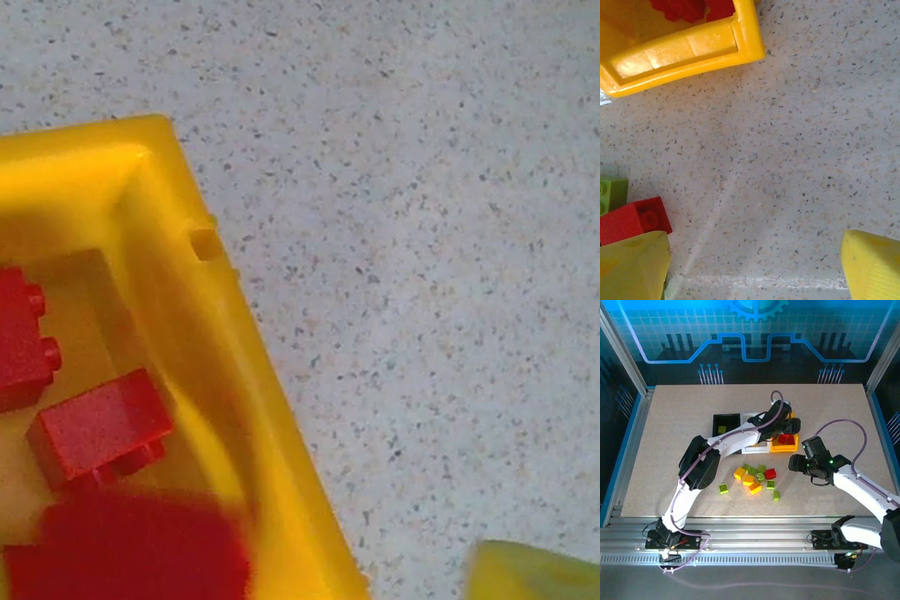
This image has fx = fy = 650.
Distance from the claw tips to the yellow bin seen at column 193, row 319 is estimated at 3 in.
